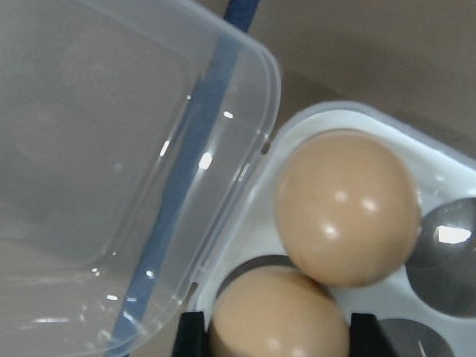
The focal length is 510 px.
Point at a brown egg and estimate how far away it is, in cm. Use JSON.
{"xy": [279, 330], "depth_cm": 13.6}
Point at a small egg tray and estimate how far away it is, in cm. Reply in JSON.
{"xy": [471, 352], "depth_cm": 16.7}
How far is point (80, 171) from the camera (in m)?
0.197
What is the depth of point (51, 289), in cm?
20.2
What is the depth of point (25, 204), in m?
0.192
